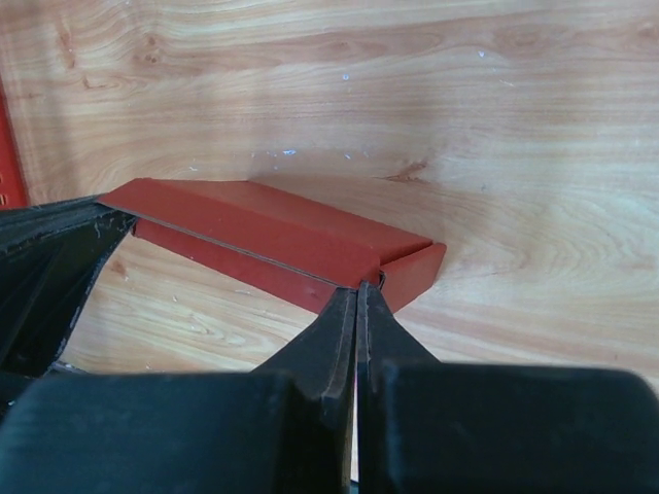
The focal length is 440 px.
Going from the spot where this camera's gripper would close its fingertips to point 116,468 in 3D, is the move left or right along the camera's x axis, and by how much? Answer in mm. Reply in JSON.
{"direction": "left", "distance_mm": 18}

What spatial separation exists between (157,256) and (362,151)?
19.0cm

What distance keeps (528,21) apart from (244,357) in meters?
0.263

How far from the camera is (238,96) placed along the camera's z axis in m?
0.265

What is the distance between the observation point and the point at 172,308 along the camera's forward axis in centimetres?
34.3

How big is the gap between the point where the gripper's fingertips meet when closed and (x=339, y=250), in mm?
18

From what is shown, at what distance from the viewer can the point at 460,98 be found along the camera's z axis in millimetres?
199

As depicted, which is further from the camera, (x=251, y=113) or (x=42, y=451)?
(x=251, y=113)

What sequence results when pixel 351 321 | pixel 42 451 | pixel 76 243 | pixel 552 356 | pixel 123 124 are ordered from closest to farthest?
pixel 42 451
pixel 351 321
pixel 76 243
pixel 552 356
pixel 123 124

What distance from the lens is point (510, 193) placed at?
0.650 ft

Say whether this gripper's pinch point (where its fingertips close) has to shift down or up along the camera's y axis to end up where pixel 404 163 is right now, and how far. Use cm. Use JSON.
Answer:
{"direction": "up", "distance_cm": 5.9}

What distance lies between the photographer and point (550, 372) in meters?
0.034

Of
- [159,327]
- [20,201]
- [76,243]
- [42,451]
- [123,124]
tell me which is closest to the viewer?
[42,451]

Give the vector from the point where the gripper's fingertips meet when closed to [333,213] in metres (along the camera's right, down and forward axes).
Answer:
(-0.001, -0.034, 0.074)

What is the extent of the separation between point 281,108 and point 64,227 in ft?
0.420

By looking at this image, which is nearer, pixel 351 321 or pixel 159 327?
pixel 351 321

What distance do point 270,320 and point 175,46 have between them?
0.184 meters

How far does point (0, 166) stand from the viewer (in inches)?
15.15

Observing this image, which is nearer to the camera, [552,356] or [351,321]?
[351,321]

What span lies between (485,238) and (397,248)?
0.192 feet

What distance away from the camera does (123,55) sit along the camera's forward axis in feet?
1.003

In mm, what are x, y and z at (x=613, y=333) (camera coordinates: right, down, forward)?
(127, 39, 189)

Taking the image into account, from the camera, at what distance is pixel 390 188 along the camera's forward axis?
0.228 m

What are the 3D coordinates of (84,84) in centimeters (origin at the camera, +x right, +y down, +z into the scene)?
(-18.0, -12.0, 33.4)

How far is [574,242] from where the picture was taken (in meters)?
0.189

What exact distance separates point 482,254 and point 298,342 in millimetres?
142

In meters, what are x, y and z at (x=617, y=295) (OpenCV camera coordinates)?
(0.126, 0.021, 0.185)
